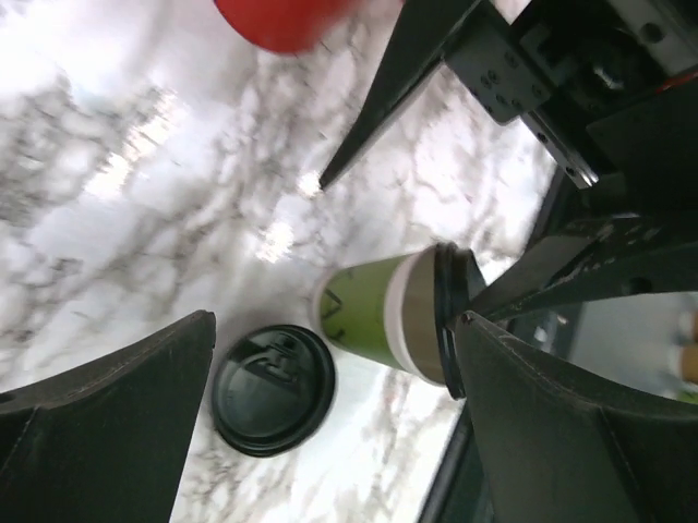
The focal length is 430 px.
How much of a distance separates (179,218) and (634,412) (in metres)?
0.271

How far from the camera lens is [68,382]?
0.278ft

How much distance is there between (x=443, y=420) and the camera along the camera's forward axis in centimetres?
41.6

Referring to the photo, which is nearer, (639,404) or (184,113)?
(639,404)

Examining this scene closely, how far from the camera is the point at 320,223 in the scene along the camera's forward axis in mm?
342

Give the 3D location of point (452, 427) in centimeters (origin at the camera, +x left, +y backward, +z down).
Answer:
(-10.0, -42.3, 16.0)

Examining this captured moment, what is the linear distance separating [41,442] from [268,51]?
1.042ft

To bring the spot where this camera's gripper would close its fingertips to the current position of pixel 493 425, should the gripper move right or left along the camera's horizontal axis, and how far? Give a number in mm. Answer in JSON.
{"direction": "right", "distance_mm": 43}

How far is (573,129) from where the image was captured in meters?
0.179

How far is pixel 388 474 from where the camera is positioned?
37.3cm

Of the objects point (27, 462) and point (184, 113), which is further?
point (184, 113)

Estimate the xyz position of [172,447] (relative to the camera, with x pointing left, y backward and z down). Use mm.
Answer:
(48, -114, 49)

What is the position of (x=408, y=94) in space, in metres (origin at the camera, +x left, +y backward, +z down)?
(-0.021, -0.156, -0.063)

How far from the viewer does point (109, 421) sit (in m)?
0.085

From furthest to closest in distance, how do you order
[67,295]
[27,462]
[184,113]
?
[184,113] > [67,295] > [27,462]

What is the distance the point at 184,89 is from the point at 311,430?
0.829 feet

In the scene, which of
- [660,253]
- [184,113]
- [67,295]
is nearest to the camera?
[660,253]

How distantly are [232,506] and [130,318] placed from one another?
0.147 m

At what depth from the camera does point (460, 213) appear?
0.442 meters

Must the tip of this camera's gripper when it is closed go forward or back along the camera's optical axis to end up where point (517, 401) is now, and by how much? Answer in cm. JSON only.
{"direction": "back", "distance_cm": 5.5}

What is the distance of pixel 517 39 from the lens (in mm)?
145

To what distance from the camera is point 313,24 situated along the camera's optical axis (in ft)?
0.963

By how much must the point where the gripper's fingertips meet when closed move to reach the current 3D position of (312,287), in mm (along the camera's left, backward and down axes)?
(25, -186, -3)

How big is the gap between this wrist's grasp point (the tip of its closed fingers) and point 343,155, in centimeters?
6.9

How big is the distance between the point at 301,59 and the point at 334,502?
0.355 metres

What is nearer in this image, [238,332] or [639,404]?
[639,404]

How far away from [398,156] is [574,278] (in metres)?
0.266
